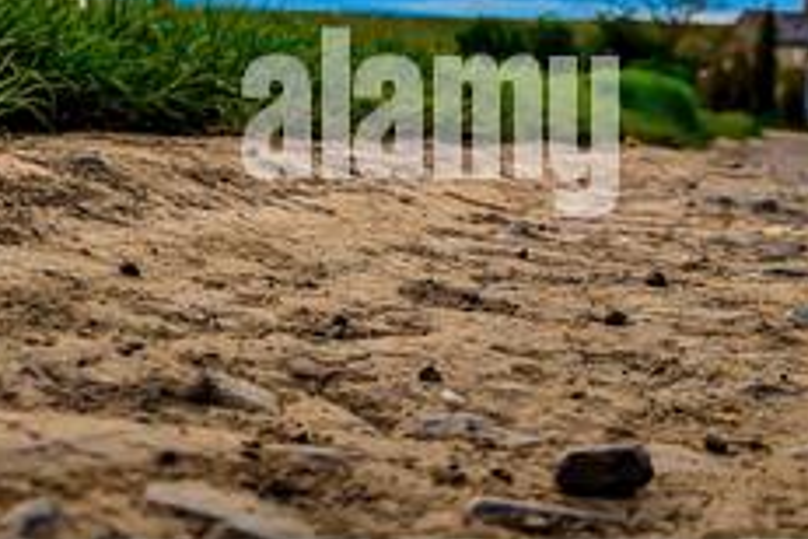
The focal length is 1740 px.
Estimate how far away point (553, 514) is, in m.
2.83
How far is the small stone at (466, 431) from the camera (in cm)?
347.7
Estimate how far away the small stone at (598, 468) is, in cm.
304.7
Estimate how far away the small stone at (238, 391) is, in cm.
346.9
